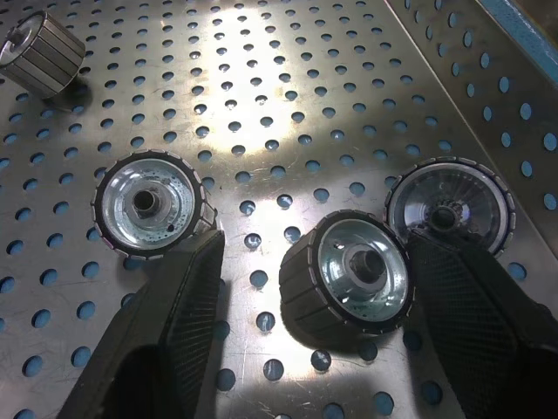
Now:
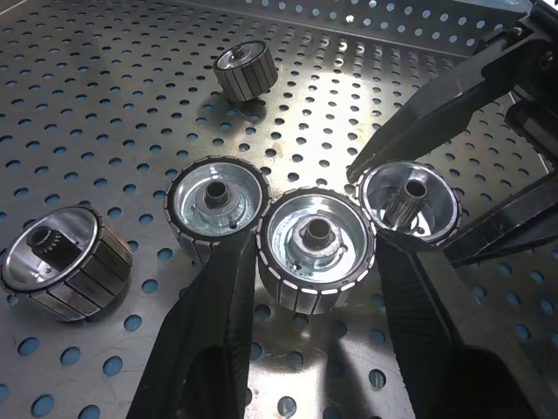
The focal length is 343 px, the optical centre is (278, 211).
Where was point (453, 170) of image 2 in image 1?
[318, 88]
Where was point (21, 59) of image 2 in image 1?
out of view
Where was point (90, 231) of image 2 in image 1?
out of view
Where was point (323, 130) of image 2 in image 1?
[162, 95]
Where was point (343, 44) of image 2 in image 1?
out of view
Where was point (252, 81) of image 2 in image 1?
[48, 67]
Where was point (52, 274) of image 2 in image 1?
out of view
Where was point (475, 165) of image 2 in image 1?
[341, 73]
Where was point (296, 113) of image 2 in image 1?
[126, 85]
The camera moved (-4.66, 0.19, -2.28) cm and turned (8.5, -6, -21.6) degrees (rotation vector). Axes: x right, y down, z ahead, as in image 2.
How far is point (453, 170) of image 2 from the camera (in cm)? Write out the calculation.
Same point in image 1: (318, 88)
Lens distortion: small
With the camera's turn undone = (318, 88) rotated by (-8.5, 6, 21.6) degrees = (385, 169)
Shift in x = 385 − 453 = -68 px
Pixels from centre = 385 − 278 = 107 px
Depth = (focal length × move right − pixels from centre × move ahead) ÷ shift = (343 × (-4.66) − 107 × (-2.28)) ÷ (-68) = (-1598.38 − (-243.96)) ÷ (-68) = -1354.42 ÷ (-68) = 19.9 cm
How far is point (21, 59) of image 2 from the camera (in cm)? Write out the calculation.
Same point in image 1: out of view, so can't triangulate
Estimated depth ≈ 22.5 cm
